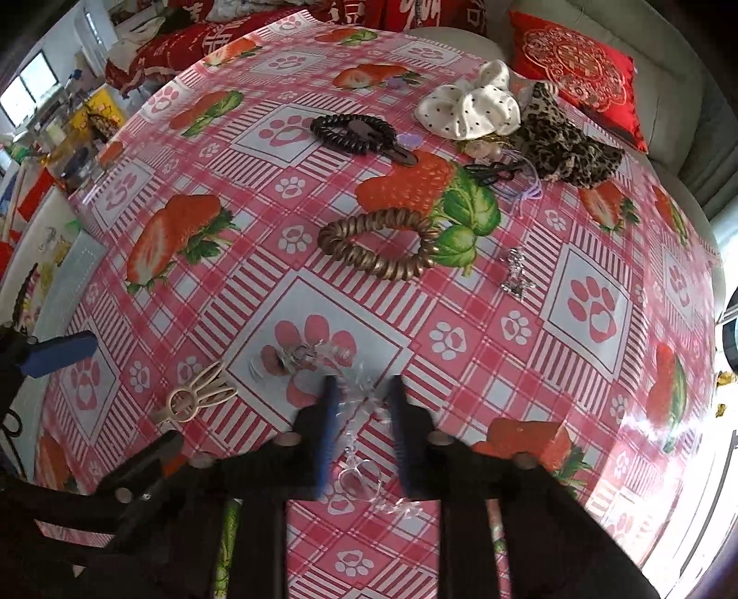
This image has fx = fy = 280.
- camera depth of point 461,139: 165 millimeters
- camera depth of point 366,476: 115 millimeters
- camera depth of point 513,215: 156 millimeters
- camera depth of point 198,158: 178 millimeters
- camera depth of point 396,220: 134 millimeters
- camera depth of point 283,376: 129 millimeters
